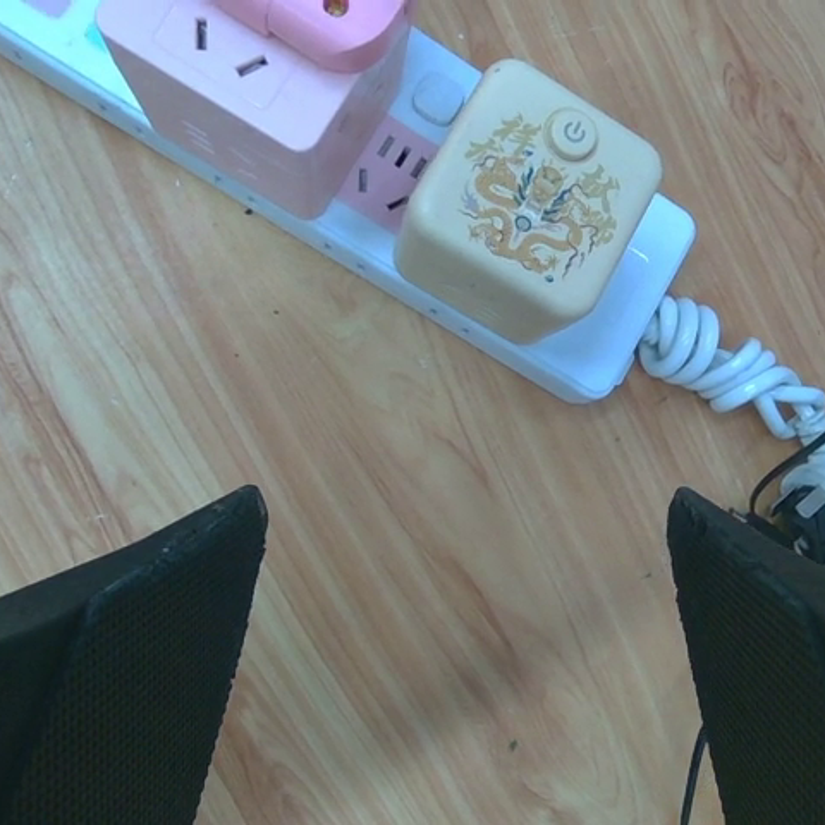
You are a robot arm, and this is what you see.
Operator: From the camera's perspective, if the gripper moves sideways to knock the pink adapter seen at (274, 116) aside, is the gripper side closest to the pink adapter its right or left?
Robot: left
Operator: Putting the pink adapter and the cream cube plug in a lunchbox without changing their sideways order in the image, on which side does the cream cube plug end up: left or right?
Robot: right
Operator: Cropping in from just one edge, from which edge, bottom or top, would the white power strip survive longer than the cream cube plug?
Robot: top
